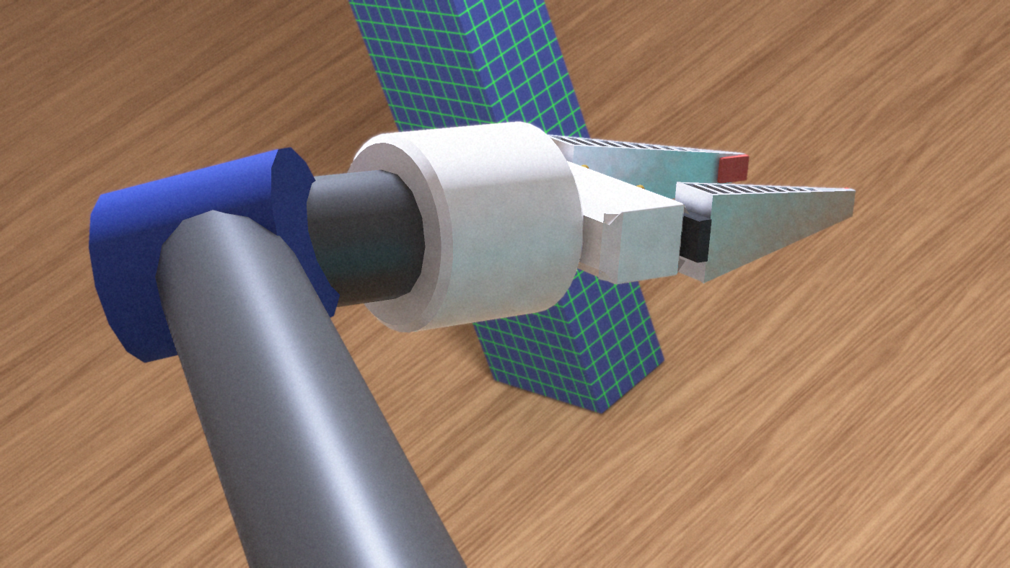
Operator: How far away from the viewer does pixel column 299, row 315 sit, in centimeters? Number only.
Robot: 59.7
Operator: Report the depth value at pixel column 262, row 383. Answer in centimeters. Number only.
Robot: 55.3
Operator: From the camera's point of view, is pixel column 511, row 145 more than 200 centimetres away? (yes/no)
Robot: no
Operator: Can you estimate how far pixel column 791, row 14 is from pixel column 511, row 145, in centimeters? Number only.
Robot: 238.5
Operator: What depth does the camera see pixel column 405, row 494 at, in centimeters? Number only.
Robot: 49.0
